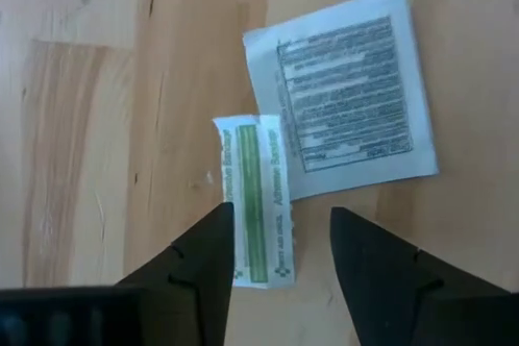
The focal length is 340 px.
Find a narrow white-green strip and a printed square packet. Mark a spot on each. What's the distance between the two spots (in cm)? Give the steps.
Narrow white-green strip: pixel (257, 196), depth ≈ 11.4 cm
Printed square packet: pixel (351, 90), depth ≈ 10.4 cm
Gap in the image plane ≈ 4.5 cm
Depth gap = 11.4 - 10.4 = 1.0 cm
Total distance = sqrt(gap in the image plane^2 + depth gap^2) = sqrt(4.5^2 + 1.0^2) = 4.6 cm
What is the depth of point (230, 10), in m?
0.106
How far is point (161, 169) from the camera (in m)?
0.119
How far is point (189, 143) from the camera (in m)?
0.115
